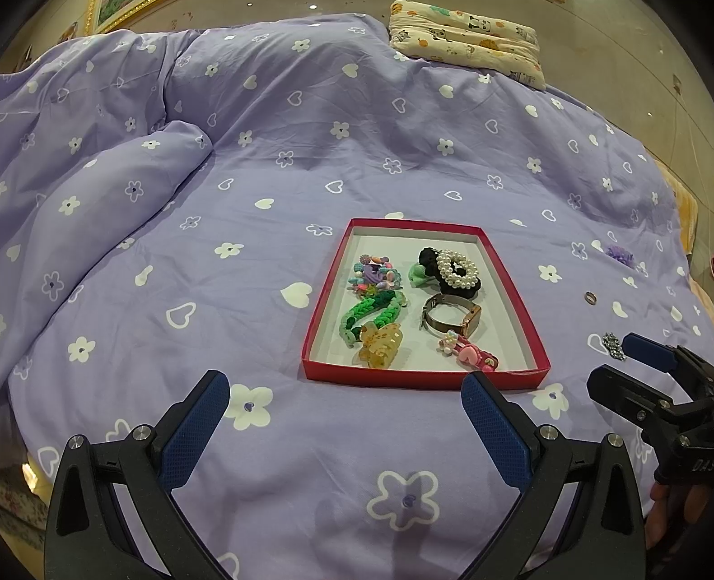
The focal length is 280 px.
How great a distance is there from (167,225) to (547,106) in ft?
3.13

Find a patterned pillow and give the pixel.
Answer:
[466,29]

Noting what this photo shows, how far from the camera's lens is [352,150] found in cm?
55.3

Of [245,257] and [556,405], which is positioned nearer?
[556,405]

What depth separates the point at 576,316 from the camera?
285 mm

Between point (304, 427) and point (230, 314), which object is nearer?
point (304, 427)

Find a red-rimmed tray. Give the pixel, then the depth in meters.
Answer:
[426, 381], 0.202 meters

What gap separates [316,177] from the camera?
549 millimetres

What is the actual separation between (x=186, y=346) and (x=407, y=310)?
0.23 meters

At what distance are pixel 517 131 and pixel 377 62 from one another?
0.38m

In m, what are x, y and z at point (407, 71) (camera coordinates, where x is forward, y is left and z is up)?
(0.486, -0.120, 0.500)

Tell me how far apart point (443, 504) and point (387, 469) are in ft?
0.14

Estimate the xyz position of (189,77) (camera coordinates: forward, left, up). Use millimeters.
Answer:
(484, 443, 580)

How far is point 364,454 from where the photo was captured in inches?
6.05

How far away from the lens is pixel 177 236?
0.40 m

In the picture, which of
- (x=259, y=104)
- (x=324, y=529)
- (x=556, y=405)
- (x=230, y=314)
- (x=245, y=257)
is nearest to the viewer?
(x=324, y=529)

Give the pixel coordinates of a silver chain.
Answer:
(613, 345)

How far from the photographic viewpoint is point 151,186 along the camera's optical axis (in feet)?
1.40

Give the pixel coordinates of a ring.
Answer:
[590,296]

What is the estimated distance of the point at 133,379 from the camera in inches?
7.62

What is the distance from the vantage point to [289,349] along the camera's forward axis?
9.77 inches
